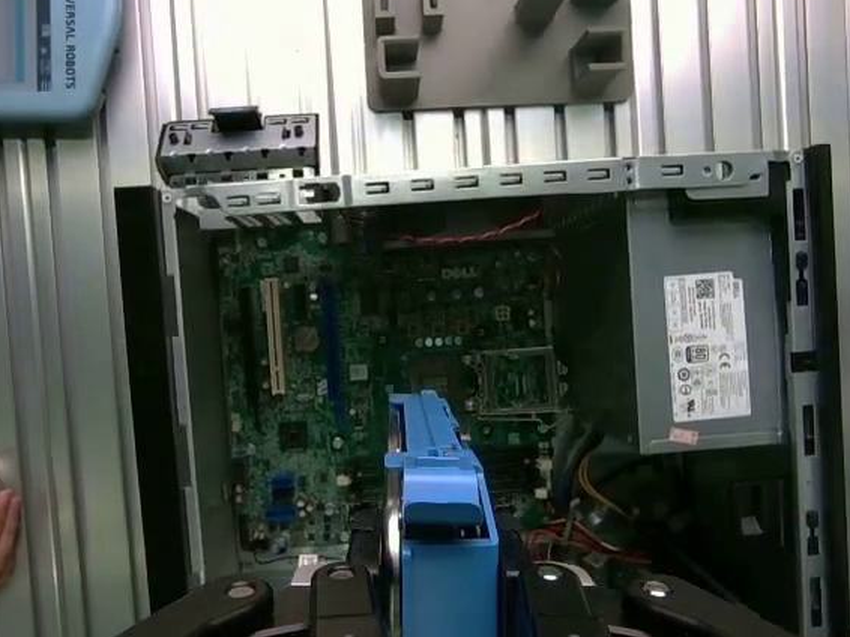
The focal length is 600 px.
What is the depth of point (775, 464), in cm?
31.8
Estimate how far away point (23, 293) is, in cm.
45.6
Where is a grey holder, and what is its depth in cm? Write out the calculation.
Pixel: (467, 27)
Edges: (365, 31), (628, 31)
Apparent size = 628 - 365 = 263 px
Real size ≈ 19.1 cm
Distance = focal length × real size / apparent size = 600 × 19.1 / 263 = 43.6 cm
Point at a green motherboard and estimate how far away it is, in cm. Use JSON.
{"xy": [337, 320], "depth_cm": 44.4}
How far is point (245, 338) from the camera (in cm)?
44.1
